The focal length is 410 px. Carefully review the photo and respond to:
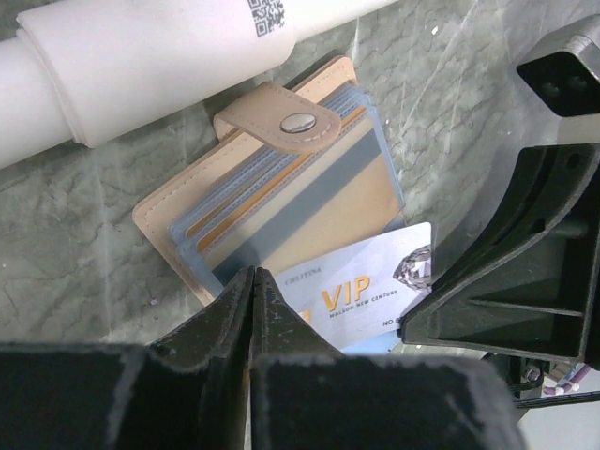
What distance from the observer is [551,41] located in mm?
212

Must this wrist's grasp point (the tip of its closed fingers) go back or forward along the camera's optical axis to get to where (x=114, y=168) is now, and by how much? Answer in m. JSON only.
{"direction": "back", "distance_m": 0.022}

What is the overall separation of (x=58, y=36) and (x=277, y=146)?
55 millimetres

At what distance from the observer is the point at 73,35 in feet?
0.278

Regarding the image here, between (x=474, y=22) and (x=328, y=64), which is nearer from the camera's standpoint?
(x=328, y=64)

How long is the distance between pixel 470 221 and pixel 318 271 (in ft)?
0.443

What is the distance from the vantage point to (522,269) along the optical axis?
0.651 feet

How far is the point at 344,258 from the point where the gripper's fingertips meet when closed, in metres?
0.046

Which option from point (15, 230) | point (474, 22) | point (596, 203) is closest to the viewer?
point (15, 230)

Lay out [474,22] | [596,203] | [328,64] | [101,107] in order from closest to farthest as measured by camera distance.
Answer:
[101,107] → [328,64] → [596,203] → [474,22]

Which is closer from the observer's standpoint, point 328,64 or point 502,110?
point 328,64

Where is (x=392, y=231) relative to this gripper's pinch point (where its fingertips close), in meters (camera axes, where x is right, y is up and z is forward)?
(0.059, 0.016, 0.043)

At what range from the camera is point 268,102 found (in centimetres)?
12.2

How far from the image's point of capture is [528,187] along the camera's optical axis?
21.0cm

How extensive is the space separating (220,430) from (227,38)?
92 mm

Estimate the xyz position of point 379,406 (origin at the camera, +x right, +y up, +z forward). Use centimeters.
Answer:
(0.6, -1.4, 3.1)

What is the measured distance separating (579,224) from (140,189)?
0.187 metres

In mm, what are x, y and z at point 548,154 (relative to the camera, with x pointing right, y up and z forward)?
(122, 35, 208)

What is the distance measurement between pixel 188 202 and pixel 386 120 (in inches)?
4.07

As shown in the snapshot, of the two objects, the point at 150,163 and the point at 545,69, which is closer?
the point at 150,163

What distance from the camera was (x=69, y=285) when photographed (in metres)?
0.128

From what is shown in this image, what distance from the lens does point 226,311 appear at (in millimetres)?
97

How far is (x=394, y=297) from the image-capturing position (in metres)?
0.201

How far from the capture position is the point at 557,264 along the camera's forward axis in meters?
0.199

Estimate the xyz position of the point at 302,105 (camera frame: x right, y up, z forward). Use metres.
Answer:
(0.000, 0.035, 0.118)

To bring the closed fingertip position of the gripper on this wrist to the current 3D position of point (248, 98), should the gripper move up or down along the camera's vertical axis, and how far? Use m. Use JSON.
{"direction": "up", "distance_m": 0.058}

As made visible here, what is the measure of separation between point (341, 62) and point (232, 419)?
0.138 metres
